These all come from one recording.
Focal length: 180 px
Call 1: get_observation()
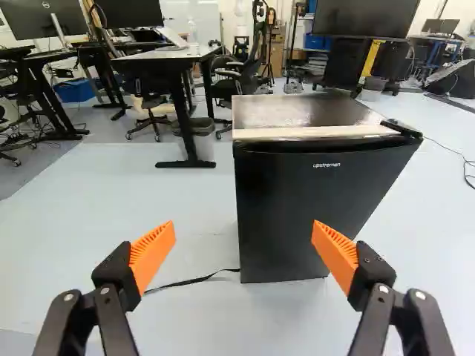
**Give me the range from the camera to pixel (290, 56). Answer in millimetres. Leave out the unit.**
3870

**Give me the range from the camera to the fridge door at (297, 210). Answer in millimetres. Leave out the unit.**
555

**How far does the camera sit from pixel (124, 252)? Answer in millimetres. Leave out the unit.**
129

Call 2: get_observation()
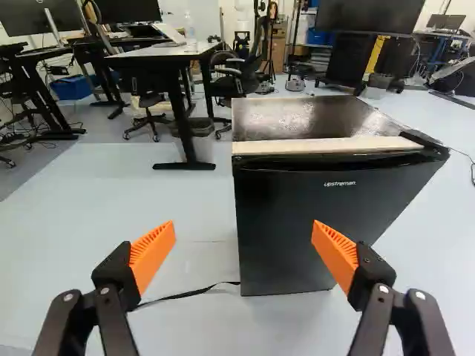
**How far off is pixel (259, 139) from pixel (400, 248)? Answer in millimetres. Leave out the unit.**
1151

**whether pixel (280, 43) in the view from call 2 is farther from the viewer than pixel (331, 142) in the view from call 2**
yep

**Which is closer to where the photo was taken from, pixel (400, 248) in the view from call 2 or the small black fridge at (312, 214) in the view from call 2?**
small black fridge at (312, 214) in the view from call 2

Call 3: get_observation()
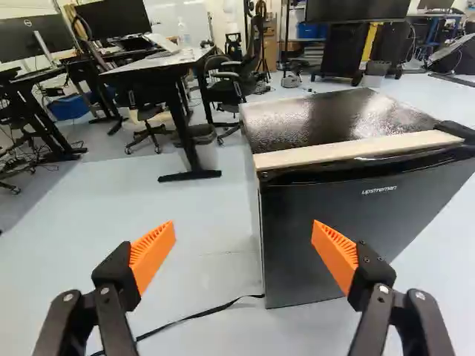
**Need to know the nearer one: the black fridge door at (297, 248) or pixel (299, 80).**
black fridge door at (297, 248)

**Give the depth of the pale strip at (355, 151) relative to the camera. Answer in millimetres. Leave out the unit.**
344

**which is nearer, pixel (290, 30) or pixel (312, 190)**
pixel (312, 190)

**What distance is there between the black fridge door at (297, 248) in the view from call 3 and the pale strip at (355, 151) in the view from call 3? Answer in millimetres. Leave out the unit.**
274

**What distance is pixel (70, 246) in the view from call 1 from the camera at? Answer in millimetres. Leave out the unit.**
1069

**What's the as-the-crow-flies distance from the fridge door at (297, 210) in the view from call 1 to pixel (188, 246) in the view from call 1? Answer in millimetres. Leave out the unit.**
777

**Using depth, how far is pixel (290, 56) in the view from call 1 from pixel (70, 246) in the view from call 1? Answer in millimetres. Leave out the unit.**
4761

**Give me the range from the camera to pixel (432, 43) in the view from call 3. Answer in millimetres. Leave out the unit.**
3809

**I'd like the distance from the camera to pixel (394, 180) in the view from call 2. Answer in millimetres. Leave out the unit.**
398

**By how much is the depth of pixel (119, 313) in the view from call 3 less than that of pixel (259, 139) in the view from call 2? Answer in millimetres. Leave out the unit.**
328

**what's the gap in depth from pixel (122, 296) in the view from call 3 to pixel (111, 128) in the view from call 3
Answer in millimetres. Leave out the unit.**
2636

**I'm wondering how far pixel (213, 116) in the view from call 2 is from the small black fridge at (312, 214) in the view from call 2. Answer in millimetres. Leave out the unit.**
2248

